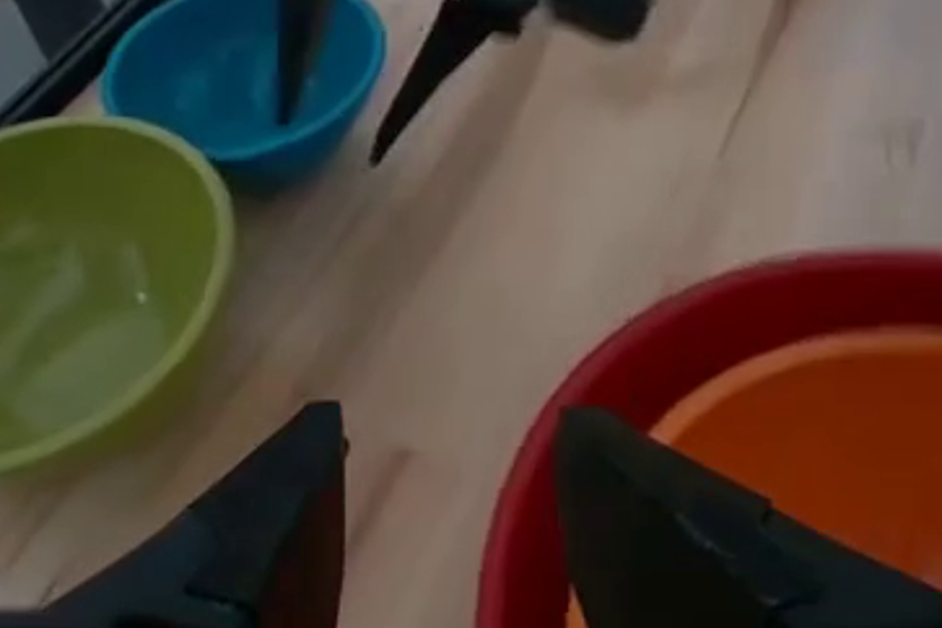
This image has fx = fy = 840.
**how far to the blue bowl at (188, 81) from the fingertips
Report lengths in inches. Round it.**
About 16 inches.

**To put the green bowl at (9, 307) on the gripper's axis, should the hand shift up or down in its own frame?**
Down.

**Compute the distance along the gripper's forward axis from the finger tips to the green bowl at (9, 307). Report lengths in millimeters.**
About 278 millimeters.

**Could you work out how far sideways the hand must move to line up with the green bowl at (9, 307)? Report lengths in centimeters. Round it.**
Left: 19 centimeters.

